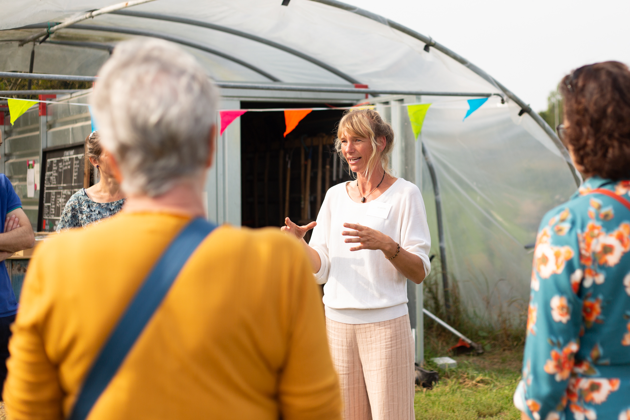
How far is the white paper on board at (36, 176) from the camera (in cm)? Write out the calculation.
Edge pixels: (36, 163), (37, 190)
Real span ≈ 29.7 cm
Span in the image = √((37 − 36)² + (190 − 163)²) = 27 px
Focal length ≈ 540 px
Distance = focal length × real span / span in the image = 540 × 29.7 / 27 = 594.0 cm
